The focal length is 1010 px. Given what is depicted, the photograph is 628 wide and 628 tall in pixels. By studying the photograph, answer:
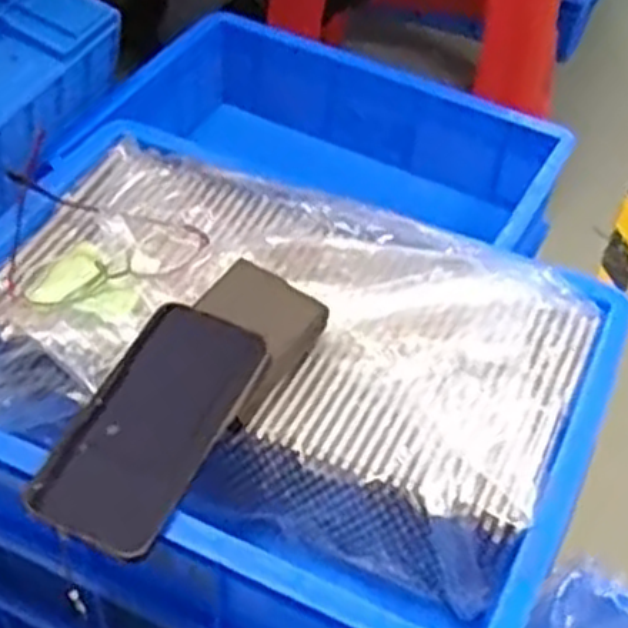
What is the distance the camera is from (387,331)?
66.3cm

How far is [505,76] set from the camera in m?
1.171

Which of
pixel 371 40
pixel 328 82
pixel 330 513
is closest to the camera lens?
pixel 330 513

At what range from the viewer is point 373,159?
3.542 ft

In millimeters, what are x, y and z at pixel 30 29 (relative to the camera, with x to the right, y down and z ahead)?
(-252, -253, 899)

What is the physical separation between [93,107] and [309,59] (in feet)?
0.759

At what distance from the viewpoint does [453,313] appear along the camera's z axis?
0.670 m

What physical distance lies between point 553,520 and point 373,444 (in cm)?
11.2

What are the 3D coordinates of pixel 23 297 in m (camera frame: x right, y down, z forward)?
(-0.190, -0.011, 0.656)

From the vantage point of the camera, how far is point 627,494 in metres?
1.059

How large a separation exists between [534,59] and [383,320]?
0.627 metres

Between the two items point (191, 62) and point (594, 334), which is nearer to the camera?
point (594, 334)

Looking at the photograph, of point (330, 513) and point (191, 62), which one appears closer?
point (330, 513)

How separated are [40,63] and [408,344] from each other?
17.68 inches

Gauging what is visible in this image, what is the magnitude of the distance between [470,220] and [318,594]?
0.582 m

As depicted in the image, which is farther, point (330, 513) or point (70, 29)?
point (70, 29)

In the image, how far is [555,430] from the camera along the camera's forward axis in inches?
24.00

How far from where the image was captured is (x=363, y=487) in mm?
595

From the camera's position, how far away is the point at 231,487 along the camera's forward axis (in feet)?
2.072

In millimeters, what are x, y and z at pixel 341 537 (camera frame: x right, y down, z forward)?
(17, 140, 630)

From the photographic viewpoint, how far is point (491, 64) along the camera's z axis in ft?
3.794

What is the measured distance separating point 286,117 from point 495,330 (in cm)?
50.1

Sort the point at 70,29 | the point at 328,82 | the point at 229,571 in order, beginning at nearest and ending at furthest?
the point at 229,571
the point at 70,29
the point at 328,82
